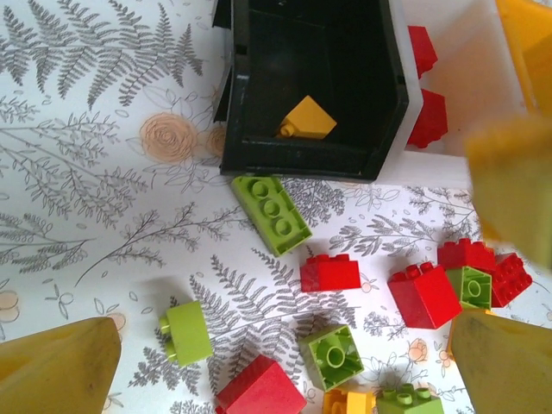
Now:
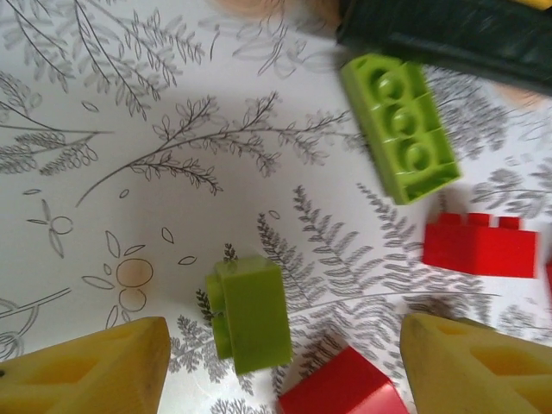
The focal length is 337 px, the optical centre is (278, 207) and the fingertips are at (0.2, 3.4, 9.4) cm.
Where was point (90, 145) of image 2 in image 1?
[83, 248]
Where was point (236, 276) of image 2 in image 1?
[173, 308]
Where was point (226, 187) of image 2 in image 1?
[168, 262]
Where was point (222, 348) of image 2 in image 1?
[171, 359]
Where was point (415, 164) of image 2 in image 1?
[281, 231]
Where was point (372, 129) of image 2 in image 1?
[252, 215]
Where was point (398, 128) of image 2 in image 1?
[268, 212]
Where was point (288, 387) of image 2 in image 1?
[222, 388]
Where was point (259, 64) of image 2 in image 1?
[181, 187]
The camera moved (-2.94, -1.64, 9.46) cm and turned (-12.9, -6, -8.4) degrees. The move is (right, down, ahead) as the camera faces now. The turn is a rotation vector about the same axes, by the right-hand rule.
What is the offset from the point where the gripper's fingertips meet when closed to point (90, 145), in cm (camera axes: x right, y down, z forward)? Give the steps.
Same point in image 1: (83, 248)
Lens distortion: small
Without the rotation = (83, 248) rotated by (12.9, 6, 8.4) degrees = (128, 147)
Shift in x = 128 − 90 = 38 px
Pixels from centre = 128 − 278 = -150 px
Depth = (focal length × move right − pixels from centre × move ahead) / shift = (337 × (-2.94) − (-150) × 9.46) / 38 = (-990.78 − (-1419)) / 38 = 428.22 / 38 = 11.3 cm
Right of the camera = (x − centre x) × depth / focal length = (90 − 278) × 11.3 / 337 = -6.3 cm
Down from the camera = (y − centre y) × depth / focal length = (145 − 207) × 11.3 / 337 = -2.1 cm
From the fingertips = (right, down, depth) − fingertips = (-6.3, -2.1, 11.3) − (0.2, 3.4, 9.4) = (-6.5, -5.5, 1.9) cm
Between the fingers? no
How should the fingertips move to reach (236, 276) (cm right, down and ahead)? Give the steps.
Same point in image 1: (173, 308)
Lens distortion: small
Without the rotation = (173, 308) rotated by (12.9, 6, 8.4) degrees = (206, 215)
Shift in y = 215 − 276 = -61 px
Pixels from centre = 215 − 207 = 8 px
Depth = (focal length × move down − pixels from centre × move ahead) / shift = (337 × (-1.64) − 8 × 9.46) / (-61) = (-552.68 − 75.68) / (-61) = -628.36 / (-61) = 10.3 cm
Right of the camera = (x − centre x) × depth / focal length = (236 − 278) × 10.3 / 337 = -1.3 cm
Down from the camera = (y − centre y) × depth / focal length = (276 − 207) × 10.3 / 337 = 2.1 cm
From the fingertips = (right, down, depth) − fingertips = (-1.3, 2.1, 10.3) − (0.2, 3.4, 9.4) = (-1.5, -1.3, 0.9) cm
Between the fingers? maybe
